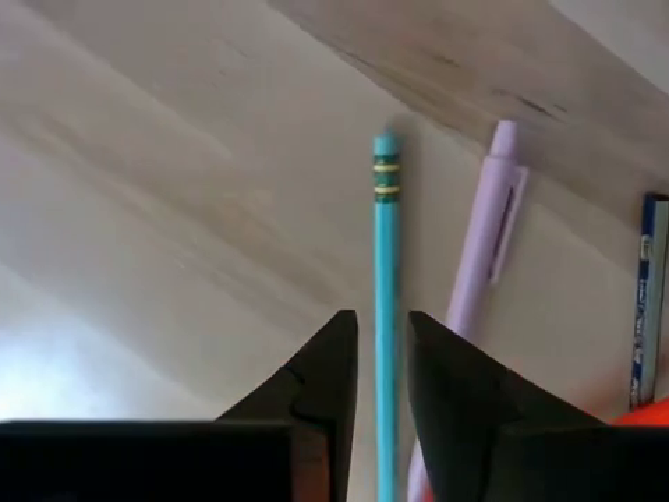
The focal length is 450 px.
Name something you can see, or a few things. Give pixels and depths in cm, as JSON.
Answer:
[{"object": "lilac pen", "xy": [473, 265], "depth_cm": 14.5}, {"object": "teal pencil", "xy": [385, 321], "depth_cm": 15.5}, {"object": "dark blue pen", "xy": [650, 299], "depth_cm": 13.9}]

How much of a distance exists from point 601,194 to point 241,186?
0.373 ft

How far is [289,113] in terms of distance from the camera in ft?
0.470

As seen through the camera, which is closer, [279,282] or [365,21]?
[365,21]

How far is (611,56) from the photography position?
124 millimetres

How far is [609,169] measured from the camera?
132 mm

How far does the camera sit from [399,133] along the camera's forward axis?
0.457 ft

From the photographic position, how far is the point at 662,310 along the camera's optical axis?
141 mm

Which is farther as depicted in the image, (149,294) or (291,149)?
(149,294)

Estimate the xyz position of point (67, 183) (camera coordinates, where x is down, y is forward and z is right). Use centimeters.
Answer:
(-2.4, 16.3, -9.5)

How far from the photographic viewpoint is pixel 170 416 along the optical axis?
7.33 inches

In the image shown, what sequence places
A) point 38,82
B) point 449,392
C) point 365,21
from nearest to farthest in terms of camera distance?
point 449,392 → point 365,21 → point 38,82

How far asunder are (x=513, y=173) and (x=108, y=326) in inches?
6.24

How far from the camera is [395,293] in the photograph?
0.153m

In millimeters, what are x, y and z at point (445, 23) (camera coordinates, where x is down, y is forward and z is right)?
(-65, 128, 32)

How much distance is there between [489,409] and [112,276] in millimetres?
153

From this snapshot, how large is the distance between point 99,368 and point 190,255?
6.7cm

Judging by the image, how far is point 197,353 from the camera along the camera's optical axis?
17.5 cm
